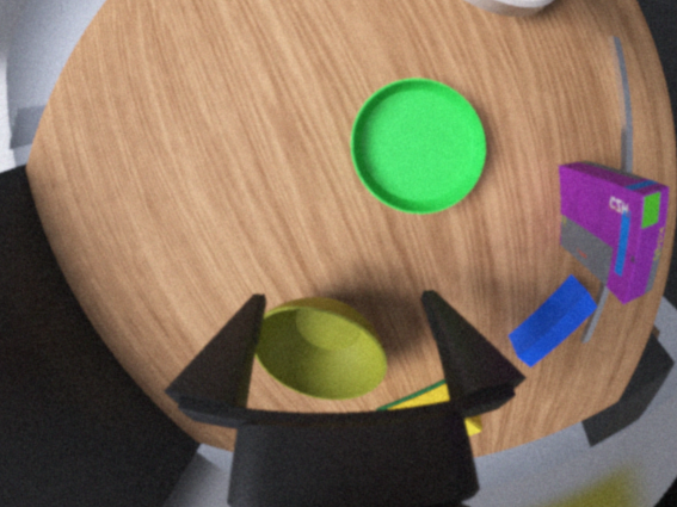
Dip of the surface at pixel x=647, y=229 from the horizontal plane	1°
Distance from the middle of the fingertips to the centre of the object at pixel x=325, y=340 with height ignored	2.3 inches
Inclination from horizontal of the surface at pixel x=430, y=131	0°
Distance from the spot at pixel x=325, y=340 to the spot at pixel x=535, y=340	6.4 inches
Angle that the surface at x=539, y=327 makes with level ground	90°
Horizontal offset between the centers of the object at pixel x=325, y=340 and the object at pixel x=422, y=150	5.5 inches
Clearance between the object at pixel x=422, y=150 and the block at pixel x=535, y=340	4.7 inches
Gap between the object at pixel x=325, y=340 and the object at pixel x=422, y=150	2.5 inches
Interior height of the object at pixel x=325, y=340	1.4 inches
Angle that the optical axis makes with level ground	62°
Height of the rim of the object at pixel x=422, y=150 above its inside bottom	0.4 inches
